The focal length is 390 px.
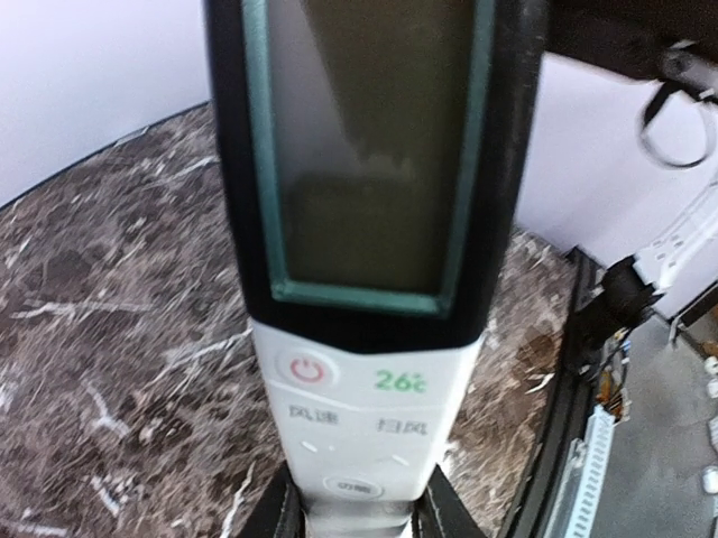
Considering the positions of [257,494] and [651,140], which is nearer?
[257,494]

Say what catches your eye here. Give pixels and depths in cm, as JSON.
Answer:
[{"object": "remote control", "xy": [365, 325], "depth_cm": 4.7}]

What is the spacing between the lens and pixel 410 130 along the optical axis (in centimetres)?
3.6

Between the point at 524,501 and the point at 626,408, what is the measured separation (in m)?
0.255

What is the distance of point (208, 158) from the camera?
52.6cm

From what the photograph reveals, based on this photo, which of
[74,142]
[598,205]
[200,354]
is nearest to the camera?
[200,354]

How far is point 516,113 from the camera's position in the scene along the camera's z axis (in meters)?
0.032

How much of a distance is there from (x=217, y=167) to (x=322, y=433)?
1.721ft

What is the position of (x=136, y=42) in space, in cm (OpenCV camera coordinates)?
(-31.5, -33.8, 43.9)

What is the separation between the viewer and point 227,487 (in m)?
0.280

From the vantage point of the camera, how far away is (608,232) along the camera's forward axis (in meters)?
0.624

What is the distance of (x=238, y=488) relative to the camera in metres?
0.282

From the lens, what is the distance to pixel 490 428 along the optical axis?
0.380m

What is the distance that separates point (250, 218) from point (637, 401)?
2.155ft

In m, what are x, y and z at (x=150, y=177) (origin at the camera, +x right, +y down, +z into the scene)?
(-0.273, -0.128, 0.473)

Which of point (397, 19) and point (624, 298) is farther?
point (624, 298)

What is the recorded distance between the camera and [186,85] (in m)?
0.584

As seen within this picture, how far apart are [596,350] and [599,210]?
0.927ft
